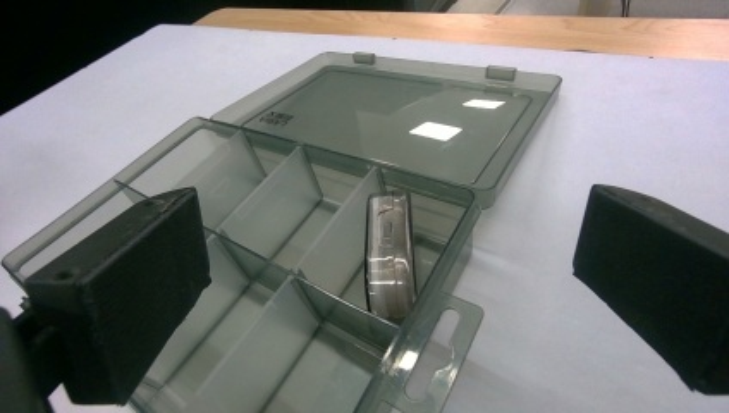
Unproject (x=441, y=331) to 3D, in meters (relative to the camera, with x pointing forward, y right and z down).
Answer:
(0.131, 0.027, 0.044)

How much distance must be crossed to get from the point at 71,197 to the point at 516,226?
0.326 m

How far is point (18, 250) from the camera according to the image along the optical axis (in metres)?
0.184

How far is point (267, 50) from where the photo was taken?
398 millimetres

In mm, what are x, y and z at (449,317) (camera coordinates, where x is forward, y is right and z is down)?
(133, 31, 40)

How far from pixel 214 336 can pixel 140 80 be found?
1.205ft

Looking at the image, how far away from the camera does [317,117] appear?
0.925ft

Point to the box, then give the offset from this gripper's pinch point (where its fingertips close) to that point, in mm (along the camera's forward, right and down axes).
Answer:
[258,214], offset (76, -62, -3)

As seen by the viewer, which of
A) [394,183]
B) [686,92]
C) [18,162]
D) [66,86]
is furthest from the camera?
[66,86]

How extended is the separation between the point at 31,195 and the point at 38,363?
34.3 cm

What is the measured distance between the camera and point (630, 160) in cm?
19.9

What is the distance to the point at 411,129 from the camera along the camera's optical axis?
0.254m

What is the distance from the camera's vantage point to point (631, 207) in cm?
6.9

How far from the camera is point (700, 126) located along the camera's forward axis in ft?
0.666

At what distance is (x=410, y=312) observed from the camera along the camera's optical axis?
126 millimetres

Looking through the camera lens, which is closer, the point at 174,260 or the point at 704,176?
the point at 174,260

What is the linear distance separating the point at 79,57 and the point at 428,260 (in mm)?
939

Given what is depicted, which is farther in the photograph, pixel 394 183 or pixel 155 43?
pixel 155 43
